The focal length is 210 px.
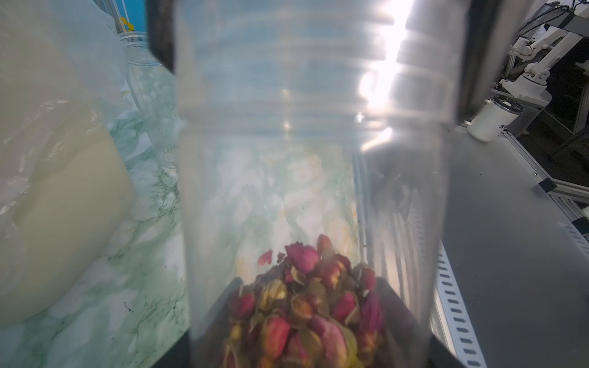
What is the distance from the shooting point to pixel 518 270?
14.74 inches

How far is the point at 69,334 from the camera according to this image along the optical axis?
0.205 meters

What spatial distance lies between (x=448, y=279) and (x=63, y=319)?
1.610ft

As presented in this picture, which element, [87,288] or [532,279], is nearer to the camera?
[87,288]

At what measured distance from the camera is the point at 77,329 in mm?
208

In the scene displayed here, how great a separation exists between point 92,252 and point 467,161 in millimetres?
792

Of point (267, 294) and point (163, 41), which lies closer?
point (163, 41)

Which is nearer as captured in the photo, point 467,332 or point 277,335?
point 277,335

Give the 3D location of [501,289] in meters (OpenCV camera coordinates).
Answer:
(0.328, 0.182, 0.343)

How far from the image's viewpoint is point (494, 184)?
53.5cm

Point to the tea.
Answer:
(312, 303)

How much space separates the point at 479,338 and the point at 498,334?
0.117ft

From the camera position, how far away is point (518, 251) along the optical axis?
40.3 centimetres

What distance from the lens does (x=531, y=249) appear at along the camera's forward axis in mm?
415

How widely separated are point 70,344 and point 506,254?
64.2cm

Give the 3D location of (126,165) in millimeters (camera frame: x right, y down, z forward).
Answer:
(-291, -12, 336)

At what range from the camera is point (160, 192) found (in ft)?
1.049

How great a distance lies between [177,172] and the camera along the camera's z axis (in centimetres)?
34.9
